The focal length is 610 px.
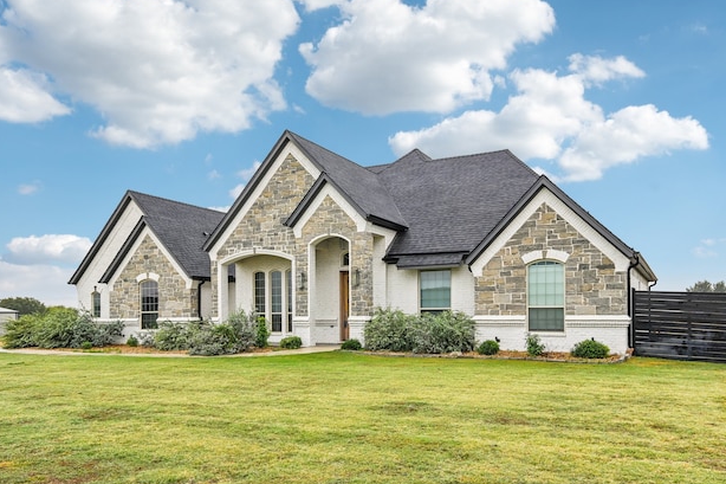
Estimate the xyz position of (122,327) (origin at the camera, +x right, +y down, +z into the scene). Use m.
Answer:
(-10.71, 3.79, 27.12)

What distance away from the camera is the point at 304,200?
2218 centimetres

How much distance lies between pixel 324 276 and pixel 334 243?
1344mm

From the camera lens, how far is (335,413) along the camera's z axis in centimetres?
909

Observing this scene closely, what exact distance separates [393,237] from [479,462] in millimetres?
16766

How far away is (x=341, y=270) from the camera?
77.1 ft

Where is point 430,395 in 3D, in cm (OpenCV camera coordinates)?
(120, 272, 1074)

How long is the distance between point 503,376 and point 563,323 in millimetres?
5830

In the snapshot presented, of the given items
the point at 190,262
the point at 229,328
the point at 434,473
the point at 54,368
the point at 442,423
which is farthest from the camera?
the point at 190,262

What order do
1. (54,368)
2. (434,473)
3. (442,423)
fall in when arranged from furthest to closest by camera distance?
(54,368), (442,423), (434,473)

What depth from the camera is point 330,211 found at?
72.0ft

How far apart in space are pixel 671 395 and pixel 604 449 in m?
4.73

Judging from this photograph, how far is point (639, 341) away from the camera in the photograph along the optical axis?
18.5m

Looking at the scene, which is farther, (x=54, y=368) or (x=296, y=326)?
(x=296, y=326)

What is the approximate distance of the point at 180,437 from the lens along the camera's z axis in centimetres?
770

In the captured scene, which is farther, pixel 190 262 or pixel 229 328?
pixel 190 262

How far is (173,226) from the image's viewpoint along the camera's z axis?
93.4ft

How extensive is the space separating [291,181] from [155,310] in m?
8.89

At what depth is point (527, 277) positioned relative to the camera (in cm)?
1889

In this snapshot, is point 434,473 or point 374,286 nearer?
point 434,473

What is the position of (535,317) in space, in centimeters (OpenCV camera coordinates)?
(534, 235, 1883)

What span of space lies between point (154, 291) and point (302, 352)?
32.0 ft

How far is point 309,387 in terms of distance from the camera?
1195cm
